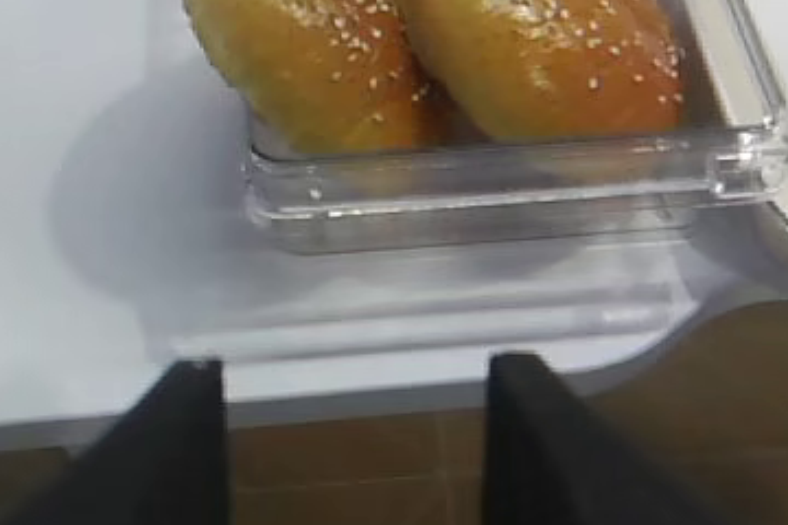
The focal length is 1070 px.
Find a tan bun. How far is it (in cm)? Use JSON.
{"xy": [543, 33], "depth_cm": 25.4}
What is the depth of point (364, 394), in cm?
28.3
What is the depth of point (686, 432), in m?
1.104
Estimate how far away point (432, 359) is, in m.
0.285
